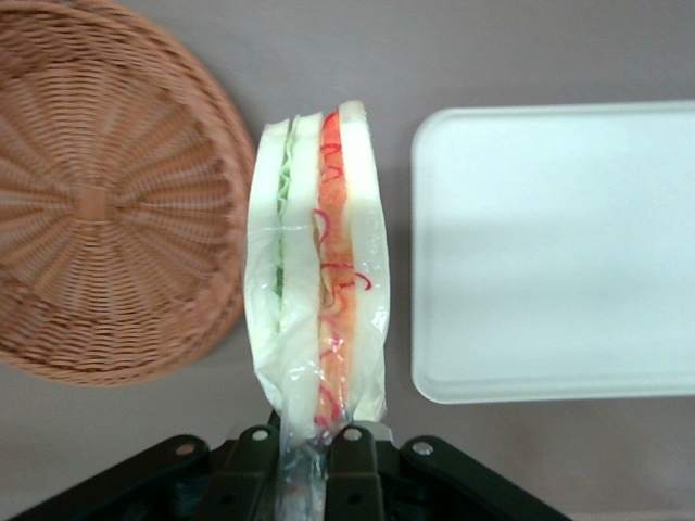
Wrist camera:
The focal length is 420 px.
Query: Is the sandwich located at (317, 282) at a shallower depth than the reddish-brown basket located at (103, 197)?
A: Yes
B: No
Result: A: Yes
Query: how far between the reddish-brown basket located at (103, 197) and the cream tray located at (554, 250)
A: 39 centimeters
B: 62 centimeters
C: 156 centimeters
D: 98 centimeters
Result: A: 39 centimeters
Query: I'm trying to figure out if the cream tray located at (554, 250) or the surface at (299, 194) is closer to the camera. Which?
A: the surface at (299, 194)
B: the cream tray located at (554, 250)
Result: A: the surface at (299, 194)
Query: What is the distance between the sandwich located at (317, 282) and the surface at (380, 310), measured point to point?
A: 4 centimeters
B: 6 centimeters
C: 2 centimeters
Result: C: 2 centimeters
